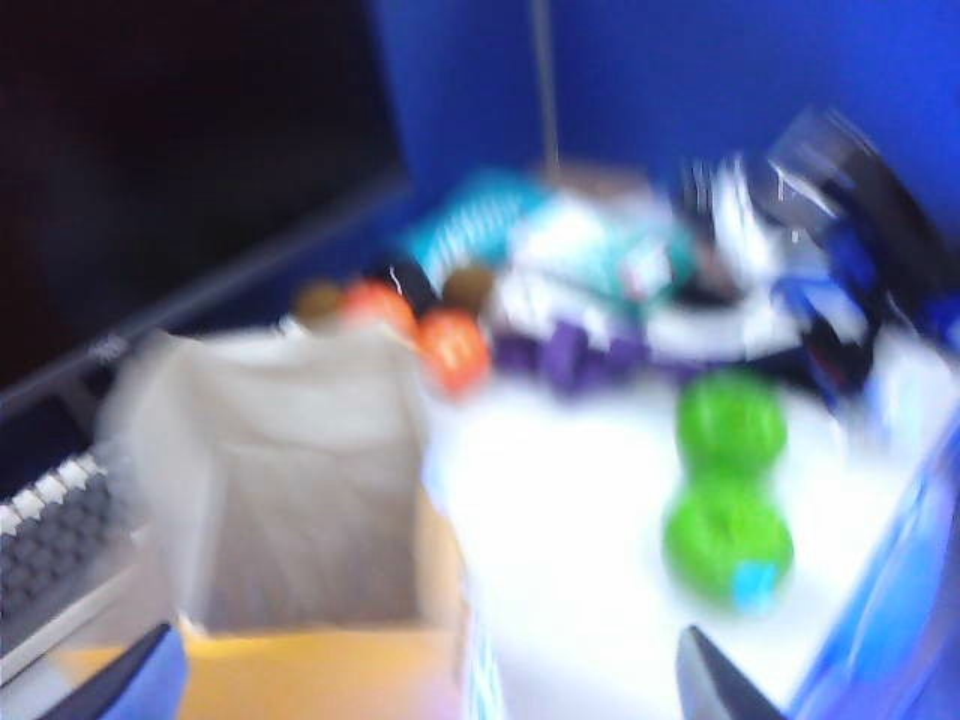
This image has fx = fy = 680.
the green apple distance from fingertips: 44.1 centimeters.
